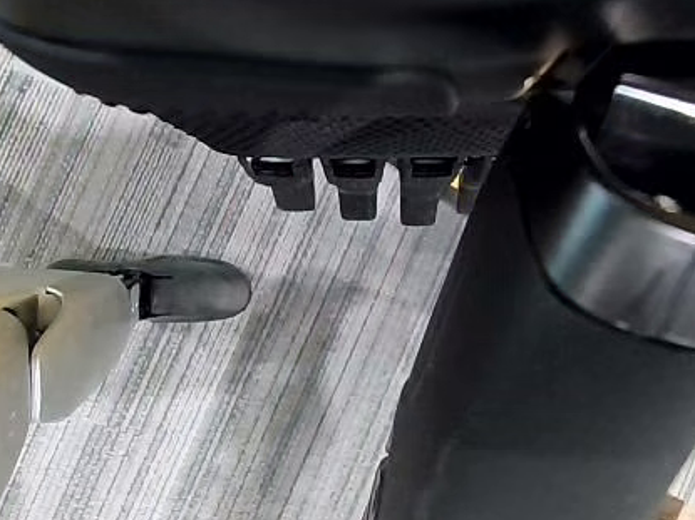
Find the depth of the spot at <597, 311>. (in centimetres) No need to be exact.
I'd estimate 6 centimetres.

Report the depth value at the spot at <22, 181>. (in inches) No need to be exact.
Maybe 20 inches.

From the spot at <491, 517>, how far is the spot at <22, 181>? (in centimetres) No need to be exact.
Somewhere around 54 centimetres.

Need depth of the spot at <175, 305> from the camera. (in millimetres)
Looks like 524 millimetres.

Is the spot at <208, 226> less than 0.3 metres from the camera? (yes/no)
no

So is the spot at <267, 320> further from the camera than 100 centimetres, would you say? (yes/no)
no

